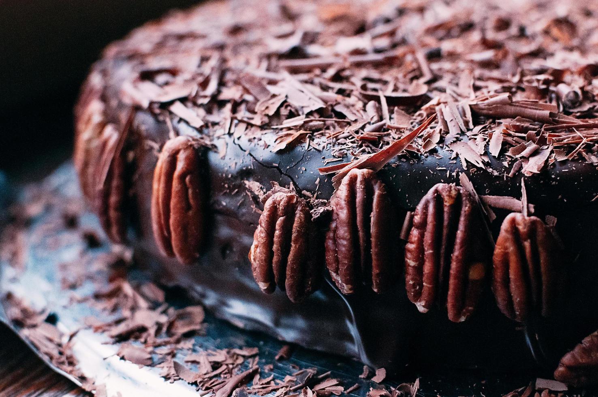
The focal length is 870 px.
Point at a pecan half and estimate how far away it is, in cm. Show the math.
Position in the image: (447, 253)
Edges: (448, 184), (449, 319)
Apparent span = sqrt((449 - 448)^2 + (319 - 184)^2) = 135 px
Real span ≈ 3.1 cm
Depth = focal length * real span / apparent span = 870 * 3.1 / 135 = 20.0 cm
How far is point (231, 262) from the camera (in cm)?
23.8
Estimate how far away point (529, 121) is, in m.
0.21
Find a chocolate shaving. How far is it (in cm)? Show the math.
Position in the image: (383, 154)
Edges: (332, 183), (435, 118)
Apparent span = sqrt((435 - 332)^2 + (183 - 118)^2) = 122 px
Real span ≈ 2.9 cm
Depth = focal length * real span / apparent span = 870 * 2.9 / 122 = 20.7 cm
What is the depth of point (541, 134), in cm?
20.7
